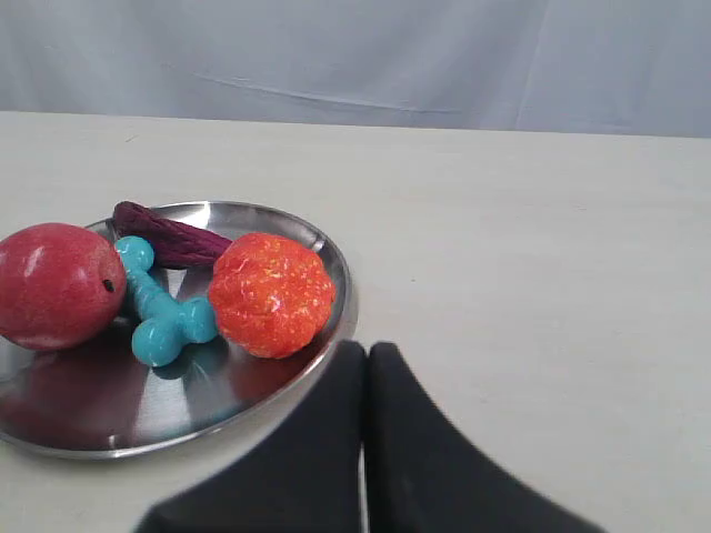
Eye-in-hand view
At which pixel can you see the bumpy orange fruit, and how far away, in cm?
(272, 293), 33.4 cm

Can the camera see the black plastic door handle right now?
Nope

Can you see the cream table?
Yep

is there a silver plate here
Yep

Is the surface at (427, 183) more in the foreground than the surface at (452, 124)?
Yep

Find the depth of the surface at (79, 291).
~33.4 cm

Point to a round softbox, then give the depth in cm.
Not in view

